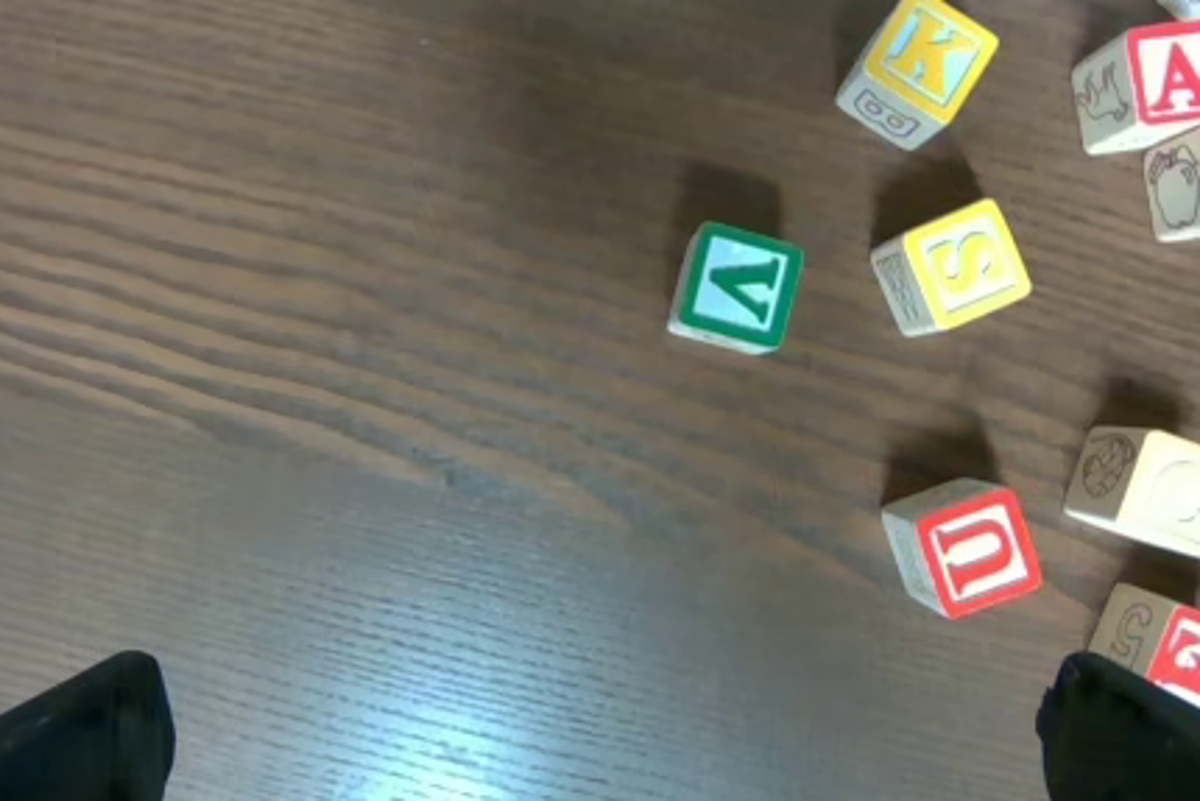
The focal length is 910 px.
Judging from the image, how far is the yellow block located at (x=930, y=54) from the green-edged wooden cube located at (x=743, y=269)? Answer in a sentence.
distance from the yellow block located at (x=930, y=54) to the green-edged wooden cube located at (x=743, y=269) is roughly 83 mm
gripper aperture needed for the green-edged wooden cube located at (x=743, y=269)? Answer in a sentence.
Side to side, the width of the green-edged wooden cube located at (x=743, y=269) is about 32 mm.
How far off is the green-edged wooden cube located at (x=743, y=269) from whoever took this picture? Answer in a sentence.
The depth of the green-edged wooden cube located at (x=743, y=269) is 257 mm.
